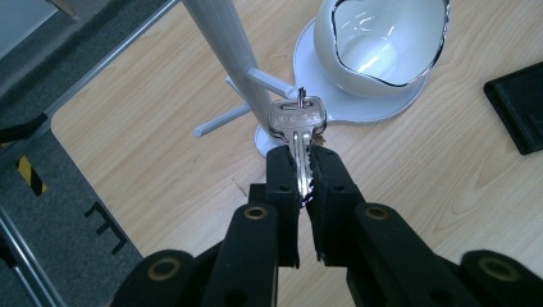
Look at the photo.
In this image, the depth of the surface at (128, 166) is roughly 0.37 m.
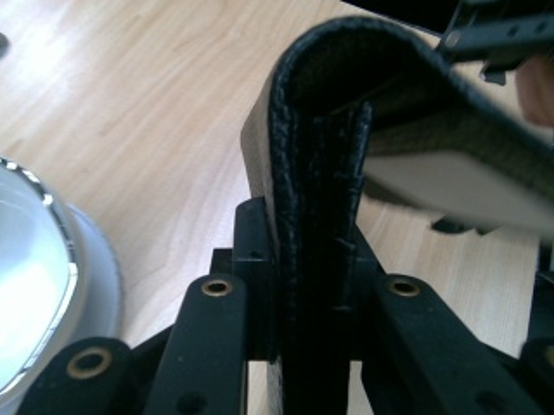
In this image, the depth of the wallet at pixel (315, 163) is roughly 0.08 m.
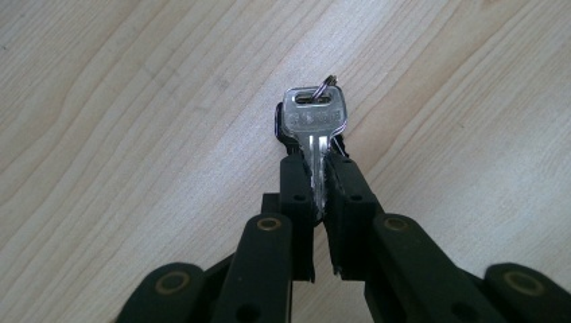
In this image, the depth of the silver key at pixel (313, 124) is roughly 0.11 m.
